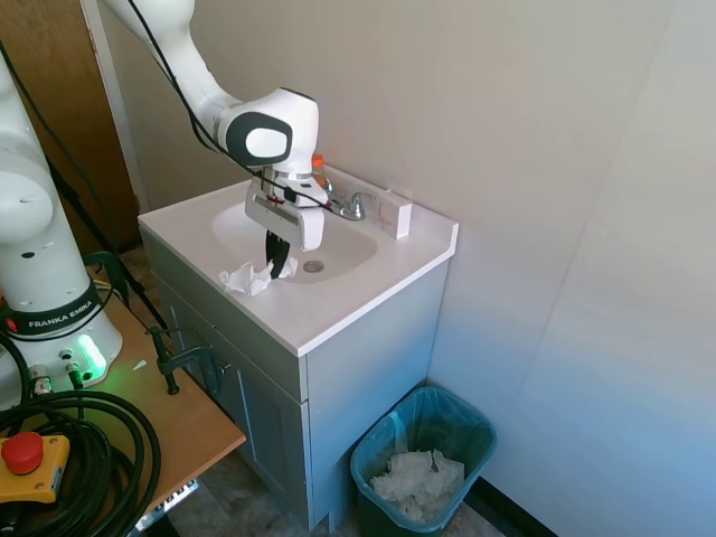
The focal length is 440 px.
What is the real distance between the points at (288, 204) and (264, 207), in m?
0.089
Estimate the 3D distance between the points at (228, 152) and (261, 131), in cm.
6.1
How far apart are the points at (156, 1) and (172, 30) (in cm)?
5.1
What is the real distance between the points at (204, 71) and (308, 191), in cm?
25.0
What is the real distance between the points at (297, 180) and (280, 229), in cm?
9.9
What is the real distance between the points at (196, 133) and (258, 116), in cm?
15.5
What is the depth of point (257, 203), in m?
0.845
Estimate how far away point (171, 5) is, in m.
0.536
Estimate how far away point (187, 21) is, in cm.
58.4
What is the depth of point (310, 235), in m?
0.762
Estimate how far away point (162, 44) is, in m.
0.611
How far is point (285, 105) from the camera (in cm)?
70.6
